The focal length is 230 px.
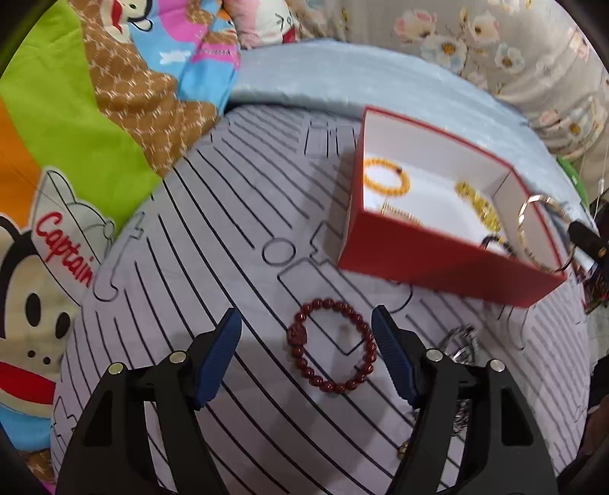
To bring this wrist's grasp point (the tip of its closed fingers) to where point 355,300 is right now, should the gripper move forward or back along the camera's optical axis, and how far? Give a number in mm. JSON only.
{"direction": "forward", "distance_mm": 35}

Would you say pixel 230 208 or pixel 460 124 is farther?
pixel 460 124

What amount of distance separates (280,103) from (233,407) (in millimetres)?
412

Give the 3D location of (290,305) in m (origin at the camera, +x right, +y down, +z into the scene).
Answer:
(-0.010, 0.041, 0.160)

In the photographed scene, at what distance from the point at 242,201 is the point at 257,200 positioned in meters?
0.014

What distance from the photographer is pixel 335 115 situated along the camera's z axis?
13.16 inches

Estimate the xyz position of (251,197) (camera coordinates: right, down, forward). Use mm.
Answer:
(-50, -47, 214)

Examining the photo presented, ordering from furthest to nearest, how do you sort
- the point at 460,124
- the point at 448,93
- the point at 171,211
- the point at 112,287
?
the point at 448,93 > the point at 460,124 > the point at 171,211 > the point at 112,287

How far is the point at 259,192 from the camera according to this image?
219 millimetres

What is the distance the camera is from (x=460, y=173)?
0.839ft

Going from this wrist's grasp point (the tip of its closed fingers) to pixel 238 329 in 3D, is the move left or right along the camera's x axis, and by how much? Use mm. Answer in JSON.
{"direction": "left", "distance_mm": 33}

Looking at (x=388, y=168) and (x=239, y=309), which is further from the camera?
(x=388, y=168)

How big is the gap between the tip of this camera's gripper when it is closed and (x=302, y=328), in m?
0.028

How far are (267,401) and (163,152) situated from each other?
347 millimetres

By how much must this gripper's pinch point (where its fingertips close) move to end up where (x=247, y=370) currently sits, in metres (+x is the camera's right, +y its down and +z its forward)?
(-0.036, 0.044, 0.002)

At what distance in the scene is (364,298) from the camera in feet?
0.548

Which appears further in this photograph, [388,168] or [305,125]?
[305,125]

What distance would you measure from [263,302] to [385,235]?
0.306ft

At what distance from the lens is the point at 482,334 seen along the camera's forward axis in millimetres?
153

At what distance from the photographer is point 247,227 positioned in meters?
0.194

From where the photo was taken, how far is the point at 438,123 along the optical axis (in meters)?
0.312

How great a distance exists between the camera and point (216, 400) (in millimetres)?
118

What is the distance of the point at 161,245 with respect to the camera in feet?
0.576

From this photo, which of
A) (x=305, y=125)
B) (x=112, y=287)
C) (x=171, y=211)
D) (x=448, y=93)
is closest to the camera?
(x=112, y=287)

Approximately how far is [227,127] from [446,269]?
320 millimetres

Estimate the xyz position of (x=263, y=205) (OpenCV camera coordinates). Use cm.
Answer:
(-3.7, -3.9, 21.0)

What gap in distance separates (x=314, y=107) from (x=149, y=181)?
10.59 inches
